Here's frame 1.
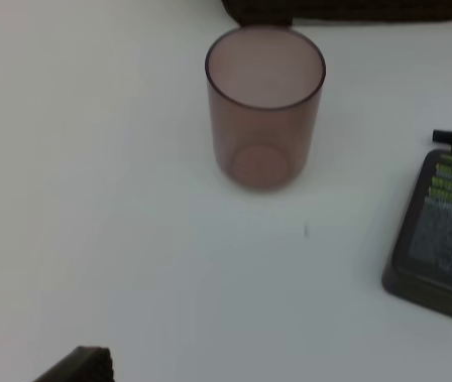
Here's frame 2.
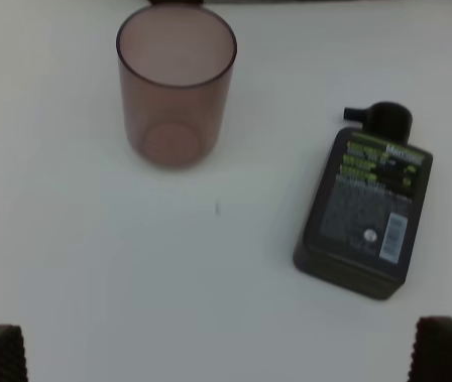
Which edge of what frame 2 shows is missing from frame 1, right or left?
right
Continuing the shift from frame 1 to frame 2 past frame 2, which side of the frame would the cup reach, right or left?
left
